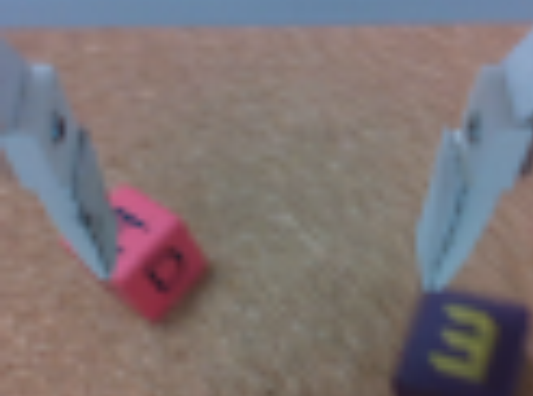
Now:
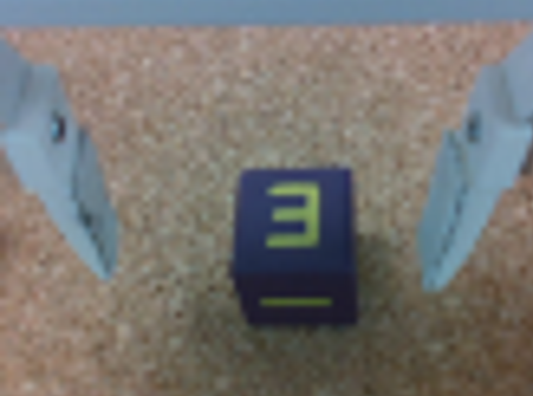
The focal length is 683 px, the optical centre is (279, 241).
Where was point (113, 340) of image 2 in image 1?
[282, 392]
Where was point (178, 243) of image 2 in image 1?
[353, 317]
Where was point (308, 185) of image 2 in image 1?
[480, 314]
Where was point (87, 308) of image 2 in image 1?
[266, 356]
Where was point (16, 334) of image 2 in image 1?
[207, 363]
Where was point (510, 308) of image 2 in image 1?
out of view
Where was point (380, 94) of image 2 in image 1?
out of view
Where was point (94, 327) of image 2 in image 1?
[269, 376]
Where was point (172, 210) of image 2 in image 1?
[353, 284]
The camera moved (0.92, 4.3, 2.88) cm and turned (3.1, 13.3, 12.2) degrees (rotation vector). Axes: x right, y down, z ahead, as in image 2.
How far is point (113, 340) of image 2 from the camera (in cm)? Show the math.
Same point in image 1: (282, 392)
Lens distortion: small
Without the rotation = (282, 392) rotated by (-3.1, -13.3, -12.2) degrees = (158, 448)
Shift in y = 448 - 340 = 108 px
Pixels from centre = 448 - 241 = 207 px
Depth = (focal length * move down - pixels from centre * move ahead) / shift = (683 * 4.3 - 207 * 2.88) / 108 = (2936.9 - 596.16) / 108 = 2340.74 / 108 = 21.7 cm
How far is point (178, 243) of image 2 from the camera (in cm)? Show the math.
Same point in image 1: (353, 317)
Lens distortion: small
Without the rotation = (353, 317) rotated by (-3.1, -13.3, -12.2) degrees = (213, 354)
Shift in y = 354 - 243 = 111 px
Pixels from centre = 354 - 241 = 113 px
Depth = (focal length * move down - pixels from centre * move ahead) / shift = (683 * 4.3 - 113 * 2.88) / 111 = (2936.9 - 325.44) / 111 = 2611.46 / 111 = 23.5 cm
